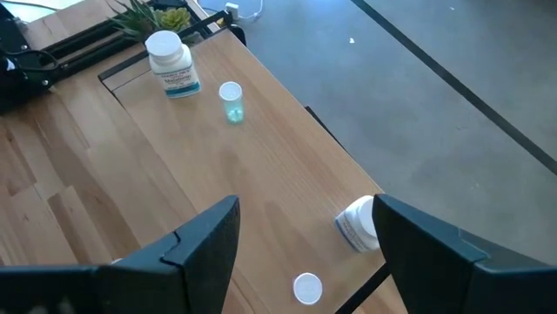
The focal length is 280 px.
If someone looked at this image through the back of the sheet, on which side of the white cap at <308, 287> would they see the white bottle at <171, 61>, left or right? -> Right
If this photo were mirrored left-to-right, would the white bottle at <171, 61> appear on the left or right of the white cap at <308, 287>? -> Right
